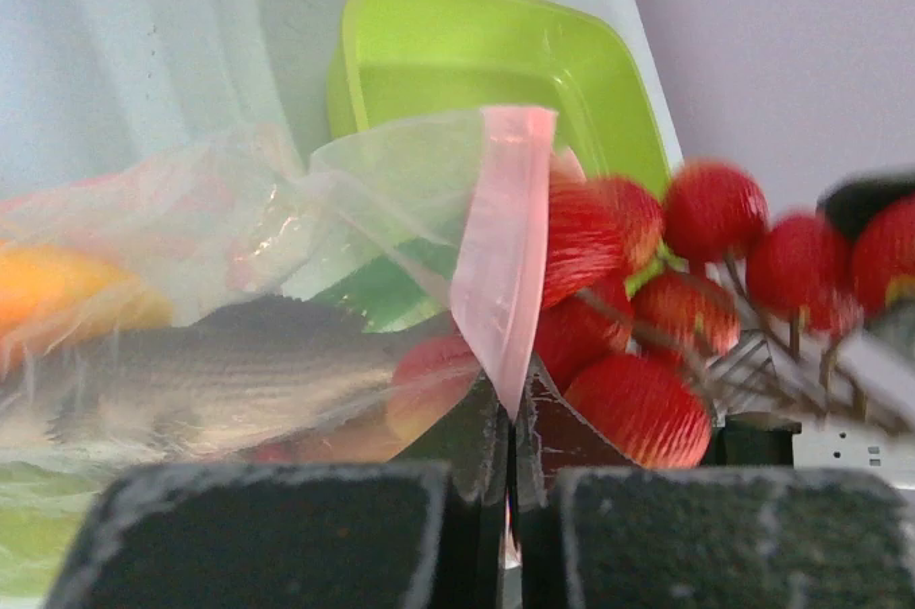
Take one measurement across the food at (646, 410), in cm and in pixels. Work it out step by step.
Actual size ≈ 3.4 cm
Edge pixels: (597, 363), (698, 460)
Apparent size = √((698 − 597)² + (460 − 363)²) = 140 px
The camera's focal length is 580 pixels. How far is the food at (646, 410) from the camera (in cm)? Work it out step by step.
Distance from the camera = focal length × actual size / apparent size = 580 × 3.4 / 140 = 14.1 cm
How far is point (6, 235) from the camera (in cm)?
28.6
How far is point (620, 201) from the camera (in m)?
0.158
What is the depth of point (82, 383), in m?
0.289
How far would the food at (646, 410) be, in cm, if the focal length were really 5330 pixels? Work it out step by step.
Distance from the camera = focal length × actual size / apparent size = 5330 × 3.4 / 140 = 129.4 cm
